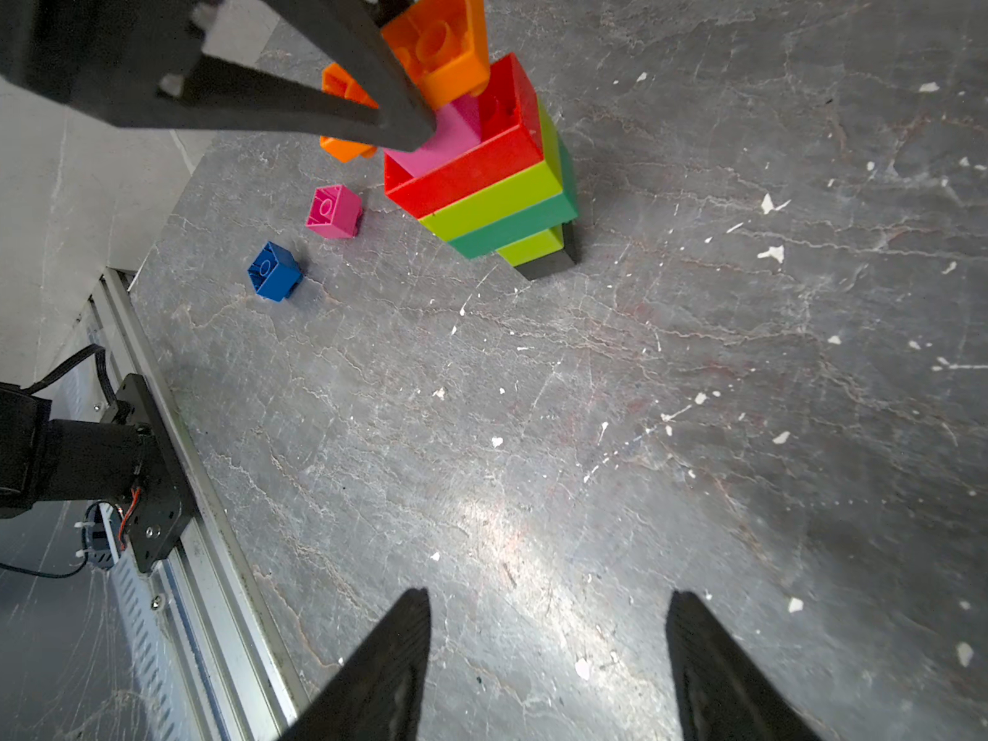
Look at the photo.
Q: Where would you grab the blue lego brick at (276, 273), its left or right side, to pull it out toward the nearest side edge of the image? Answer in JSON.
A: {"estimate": "left"}
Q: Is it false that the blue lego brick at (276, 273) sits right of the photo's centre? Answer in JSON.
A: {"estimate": "yes"}
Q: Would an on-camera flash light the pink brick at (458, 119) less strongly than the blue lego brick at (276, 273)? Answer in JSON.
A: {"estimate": "no"}
